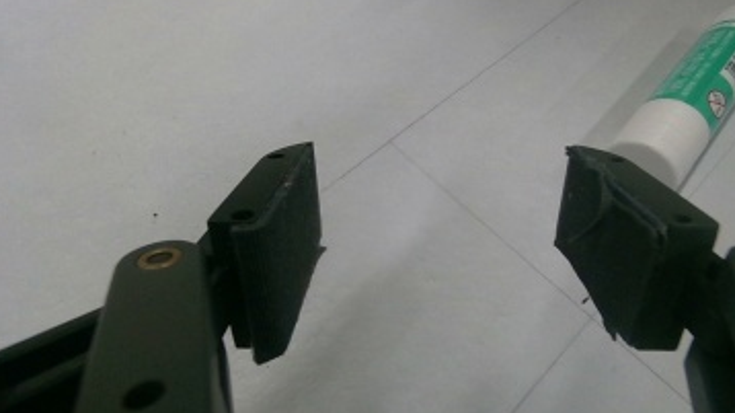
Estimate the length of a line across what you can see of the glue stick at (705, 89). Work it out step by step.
Actual size ~ 2.4 cm
Endpoints: (675, 69), (732, 108)
Size in pixels = sqrt((732 - 675)**2 + (108 - 69)**2) = 69 px
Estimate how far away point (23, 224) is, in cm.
14.2
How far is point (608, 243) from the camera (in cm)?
8.8
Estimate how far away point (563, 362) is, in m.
0.13
